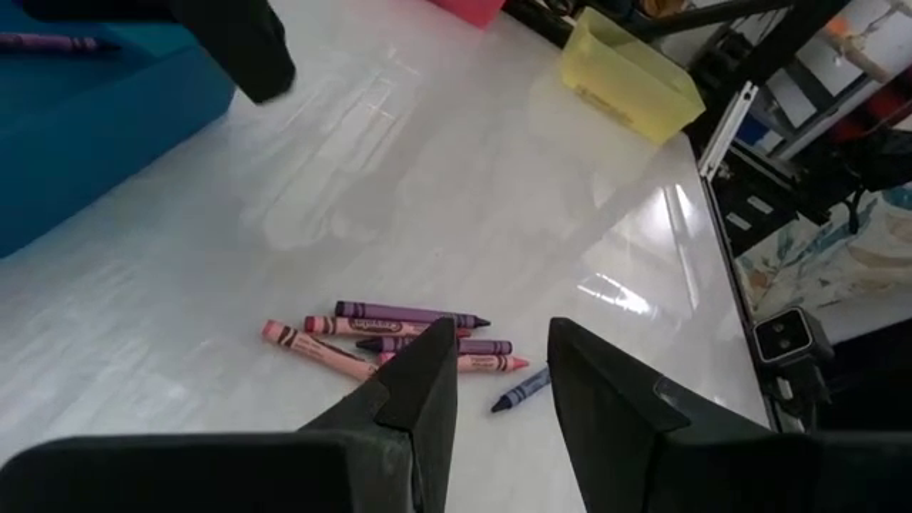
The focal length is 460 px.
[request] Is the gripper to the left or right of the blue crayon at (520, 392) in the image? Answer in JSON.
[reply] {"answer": "left"}
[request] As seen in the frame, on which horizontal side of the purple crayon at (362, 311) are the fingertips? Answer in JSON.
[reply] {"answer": "right"}
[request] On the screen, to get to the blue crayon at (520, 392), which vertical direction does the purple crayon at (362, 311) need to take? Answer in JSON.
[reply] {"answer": "down"}
